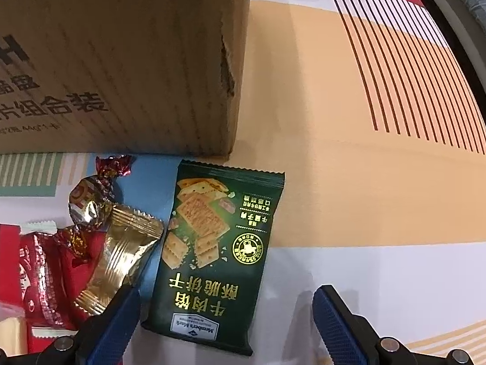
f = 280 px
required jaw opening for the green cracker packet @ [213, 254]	2 inches.
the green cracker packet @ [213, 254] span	3 inches.
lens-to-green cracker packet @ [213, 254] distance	5 inches.
